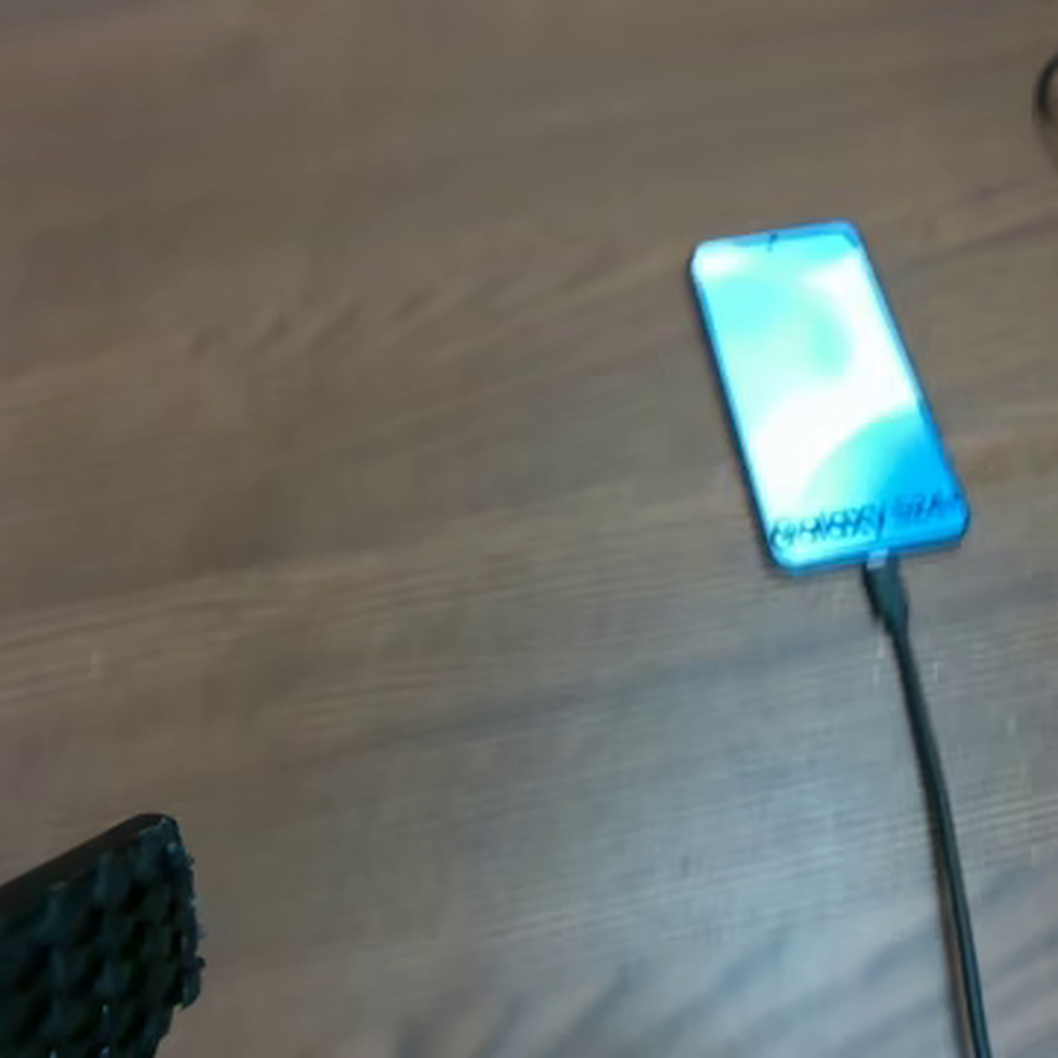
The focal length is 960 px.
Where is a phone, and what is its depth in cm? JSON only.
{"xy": [862, 501], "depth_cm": 34.9}
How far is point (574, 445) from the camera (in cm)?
37.3
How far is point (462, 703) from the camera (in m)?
0.32
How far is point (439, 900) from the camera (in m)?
0.29
